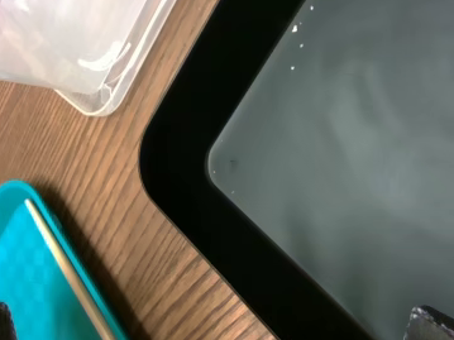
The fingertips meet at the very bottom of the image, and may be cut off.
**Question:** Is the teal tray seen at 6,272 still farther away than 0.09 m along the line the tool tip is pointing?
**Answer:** Yes

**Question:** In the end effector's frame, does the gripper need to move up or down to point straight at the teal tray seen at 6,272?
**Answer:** Down

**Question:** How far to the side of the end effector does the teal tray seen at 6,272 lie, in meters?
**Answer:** Left 0.161 m

